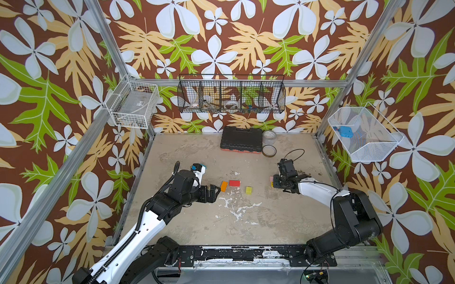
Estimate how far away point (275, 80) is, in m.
0.940
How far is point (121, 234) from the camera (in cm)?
82.8
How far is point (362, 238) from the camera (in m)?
0.445
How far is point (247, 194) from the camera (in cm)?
94.2
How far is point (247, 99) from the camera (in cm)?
100.9
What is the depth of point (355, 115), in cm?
91.7
